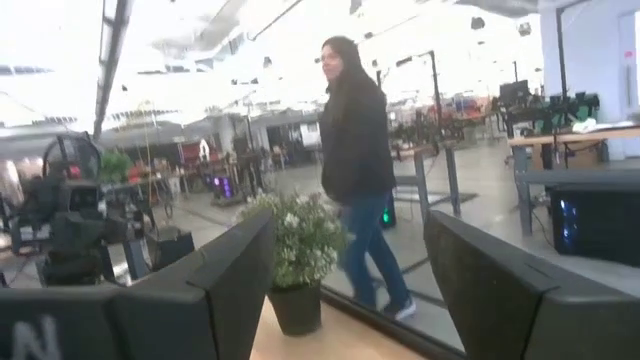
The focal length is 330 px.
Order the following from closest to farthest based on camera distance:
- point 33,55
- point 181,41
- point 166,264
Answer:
point 166,264, point 33,55, point 181,41

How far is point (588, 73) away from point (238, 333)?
13.115ft

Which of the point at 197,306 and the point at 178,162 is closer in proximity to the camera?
the point at 197,306

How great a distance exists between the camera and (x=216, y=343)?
0.070 m

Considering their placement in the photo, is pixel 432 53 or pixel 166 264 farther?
pixel 432 53

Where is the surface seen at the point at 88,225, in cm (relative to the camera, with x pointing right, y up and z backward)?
(-36.3, -7.1, -50.8)

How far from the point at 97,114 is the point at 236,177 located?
6.164 ft

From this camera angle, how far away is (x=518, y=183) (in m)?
2.789

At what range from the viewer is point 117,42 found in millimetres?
3284

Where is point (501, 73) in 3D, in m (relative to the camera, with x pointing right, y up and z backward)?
(2.054, 1.202, -3.630)

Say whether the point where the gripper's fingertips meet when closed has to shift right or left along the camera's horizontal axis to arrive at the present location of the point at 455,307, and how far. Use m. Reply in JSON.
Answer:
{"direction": "right", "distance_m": 0.026}

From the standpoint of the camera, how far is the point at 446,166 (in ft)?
12.246

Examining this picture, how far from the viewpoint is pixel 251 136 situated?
458.8cm

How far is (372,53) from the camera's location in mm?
3967

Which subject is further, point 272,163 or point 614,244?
point 272,163

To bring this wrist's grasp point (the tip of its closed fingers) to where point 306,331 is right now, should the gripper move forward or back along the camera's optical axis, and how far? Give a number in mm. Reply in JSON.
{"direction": "forward", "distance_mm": 375}

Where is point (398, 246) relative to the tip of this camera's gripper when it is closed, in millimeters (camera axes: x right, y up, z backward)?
(716, -584, -2857)

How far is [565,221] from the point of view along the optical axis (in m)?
2.242

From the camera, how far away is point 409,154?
369.5 cm

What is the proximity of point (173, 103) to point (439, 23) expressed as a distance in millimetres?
3501

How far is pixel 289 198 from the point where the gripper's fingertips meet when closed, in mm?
366

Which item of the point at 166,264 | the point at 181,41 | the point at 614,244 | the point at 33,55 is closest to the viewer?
the point at 614,244

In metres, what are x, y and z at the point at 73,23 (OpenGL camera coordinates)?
(-2.522, 1.613, -3.310)

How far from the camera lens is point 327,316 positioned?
0.526 m

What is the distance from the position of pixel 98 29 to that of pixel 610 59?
199.05 inches

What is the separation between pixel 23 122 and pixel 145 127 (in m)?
1.218

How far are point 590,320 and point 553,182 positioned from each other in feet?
9.585
